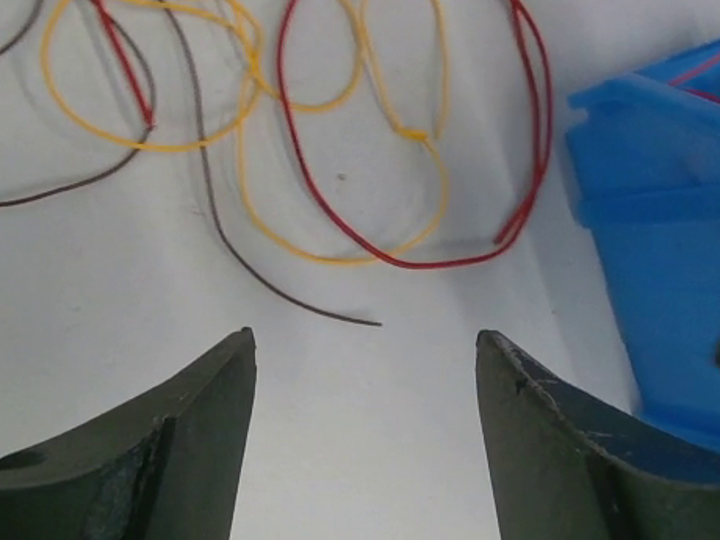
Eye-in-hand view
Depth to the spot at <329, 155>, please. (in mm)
290 mm
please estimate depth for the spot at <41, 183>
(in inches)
9.6 in
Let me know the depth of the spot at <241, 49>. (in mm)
274 mm
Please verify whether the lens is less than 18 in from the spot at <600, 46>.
yes
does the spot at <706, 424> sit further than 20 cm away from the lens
yes
